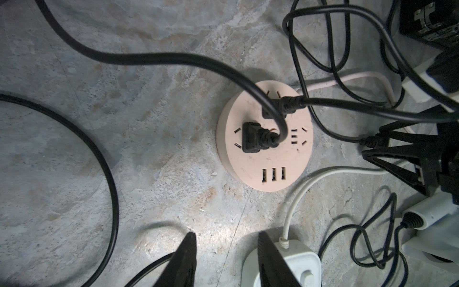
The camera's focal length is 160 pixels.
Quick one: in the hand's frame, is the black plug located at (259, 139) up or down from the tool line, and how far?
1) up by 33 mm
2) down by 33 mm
1) up by 33 mm
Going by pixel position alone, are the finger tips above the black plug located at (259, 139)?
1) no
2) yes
1) no
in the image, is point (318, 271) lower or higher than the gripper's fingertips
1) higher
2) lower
2) lower
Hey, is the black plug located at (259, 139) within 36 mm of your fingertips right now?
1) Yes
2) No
2) No
